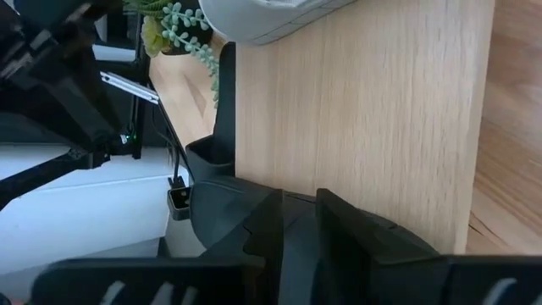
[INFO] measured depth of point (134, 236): 355.4 centimetres
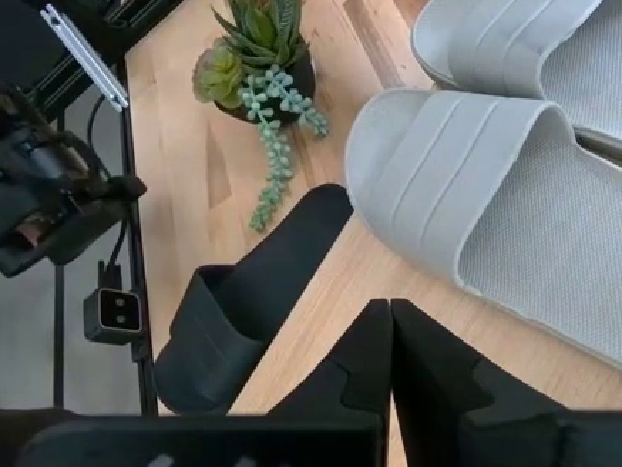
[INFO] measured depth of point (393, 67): 40.9 centimetres
